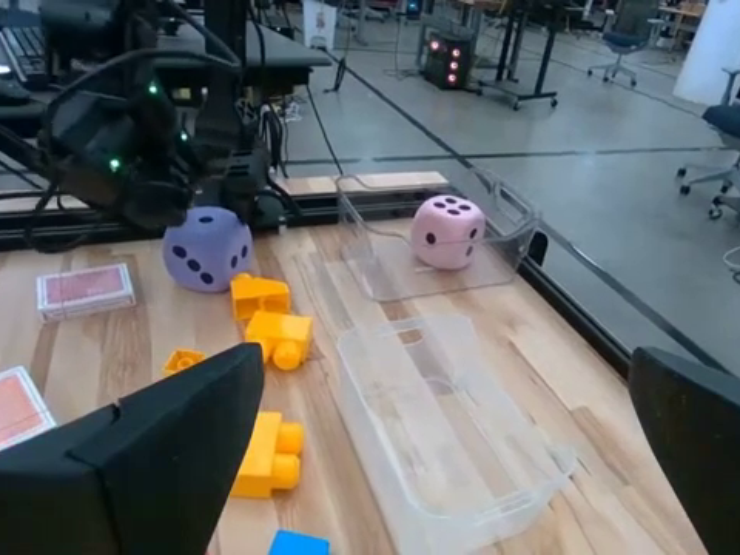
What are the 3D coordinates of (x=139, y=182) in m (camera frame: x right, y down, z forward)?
(-0.206, -0.085, 0.464)

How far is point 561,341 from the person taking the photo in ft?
1.993

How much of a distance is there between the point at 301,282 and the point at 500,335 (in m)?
0.263

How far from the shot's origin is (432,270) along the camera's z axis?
2.167 ft

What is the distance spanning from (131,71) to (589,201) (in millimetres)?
3298

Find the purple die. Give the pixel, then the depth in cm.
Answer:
(207, 248), 59.6 cm

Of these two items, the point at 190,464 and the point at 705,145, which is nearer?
the point at 190,464

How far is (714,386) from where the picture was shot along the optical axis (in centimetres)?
8.1

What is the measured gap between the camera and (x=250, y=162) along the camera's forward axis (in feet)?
1.936

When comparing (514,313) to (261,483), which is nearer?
(261,483)

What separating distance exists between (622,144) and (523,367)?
451.4 centimetres

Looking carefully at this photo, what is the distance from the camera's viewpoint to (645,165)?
12.958 feet

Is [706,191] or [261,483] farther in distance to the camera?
[706,191]

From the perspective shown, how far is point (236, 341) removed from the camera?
56.0 centimetres

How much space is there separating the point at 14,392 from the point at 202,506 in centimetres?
47.4

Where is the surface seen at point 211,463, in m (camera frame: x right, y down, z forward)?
(-0.027, 0.032, 0.087)

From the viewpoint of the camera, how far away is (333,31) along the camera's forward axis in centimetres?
609.1

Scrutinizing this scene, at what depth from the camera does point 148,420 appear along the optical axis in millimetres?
72
